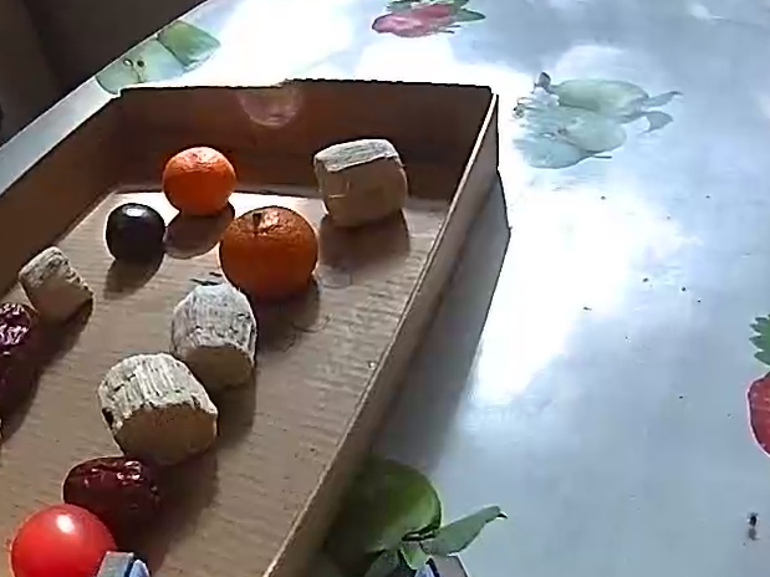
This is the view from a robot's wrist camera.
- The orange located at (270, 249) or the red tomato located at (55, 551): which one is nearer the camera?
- The red tomato.
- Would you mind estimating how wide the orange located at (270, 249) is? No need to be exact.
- 4 cm.
